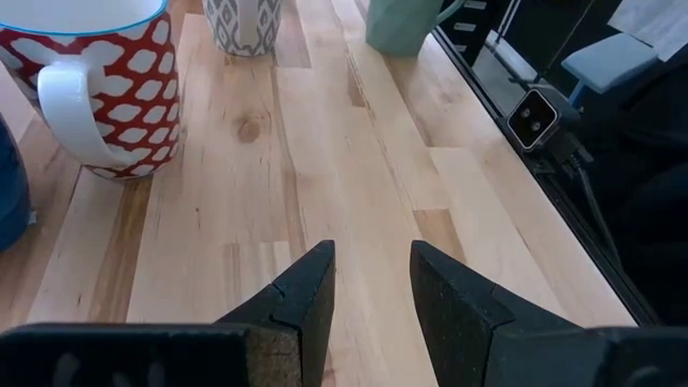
In normalised coordinates running from -1 at the left edge to +1 at the right edge, is the red-and-white patterned mug's horizontal coordinate positive or negative?
Answer: Negative
Suppose a fan blew on the red-and-white patterned mug from the side that faces the centre of the picture. Which way would it get pushed, left or right?
Answer: Left
Poking the white handle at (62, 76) so it moves away from the image's vertical centre line: left or right side?
Answer: Right
